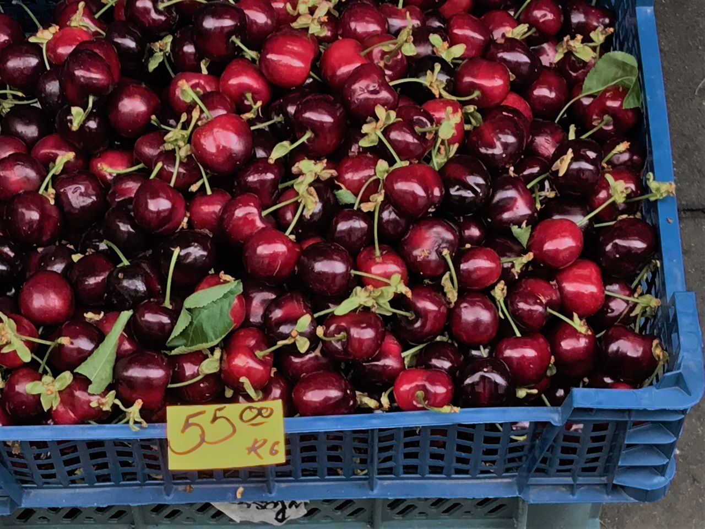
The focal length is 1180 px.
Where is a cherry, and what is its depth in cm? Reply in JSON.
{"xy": [245, 360], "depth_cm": 47.1}
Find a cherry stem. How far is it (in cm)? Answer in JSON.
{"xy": [169, 278], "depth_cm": 47.6}
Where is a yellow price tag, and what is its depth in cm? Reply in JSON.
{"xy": [226, 435], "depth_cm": 45.8}
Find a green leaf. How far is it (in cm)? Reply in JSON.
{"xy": [103, 357], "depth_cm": 46.7}
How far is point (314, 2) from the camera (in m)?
0.546
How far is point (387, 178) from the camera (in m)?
0.493
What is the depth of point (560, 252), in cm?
50.5
